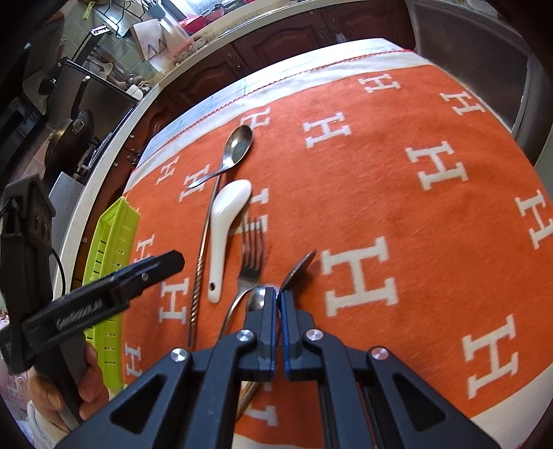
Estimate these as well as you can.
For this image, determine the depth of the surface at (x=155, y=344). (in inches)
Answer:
7.0 in
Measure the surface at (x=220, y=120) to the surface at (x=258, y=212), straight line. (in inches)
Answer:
8.7 in
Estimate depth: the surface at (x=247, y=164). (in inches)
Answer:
8.5 in
